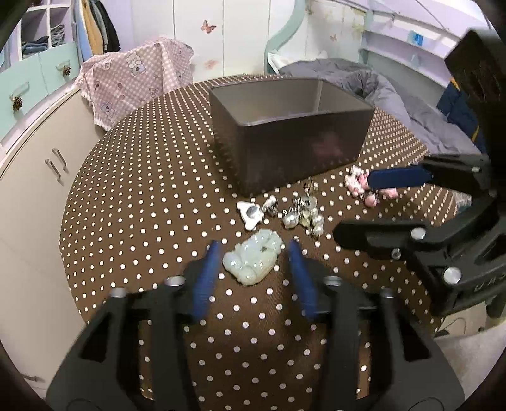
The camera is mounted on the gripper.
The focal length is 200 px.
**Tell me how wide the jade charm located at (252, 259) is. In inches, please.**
1.1 in

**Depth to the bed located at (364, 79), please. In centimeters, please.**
86.9 cm from the camera.

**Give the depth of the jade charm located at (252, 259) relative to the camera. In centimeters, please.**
That's 11.9 cm.

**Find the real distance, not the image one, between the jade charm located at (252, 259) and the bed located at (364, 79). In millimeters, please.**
~1229 mm

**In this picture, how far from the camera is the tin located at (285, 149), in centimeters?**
I'd estimate 13.8 cm.

